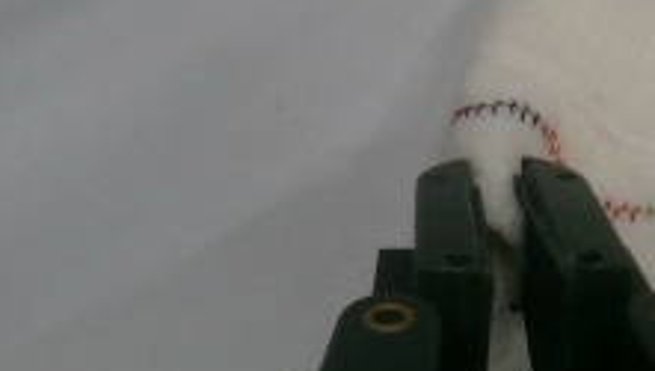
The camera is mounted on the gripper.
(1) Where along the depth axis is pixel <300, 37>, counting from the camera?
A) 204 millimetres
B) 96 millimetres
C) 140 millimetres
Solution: C)
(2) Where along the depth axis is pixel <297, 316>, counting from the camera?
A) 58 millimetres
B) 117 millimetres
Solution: B)
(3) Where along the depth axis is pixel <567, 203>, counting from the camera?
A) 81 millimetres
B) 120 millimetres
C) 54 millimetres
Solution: A)
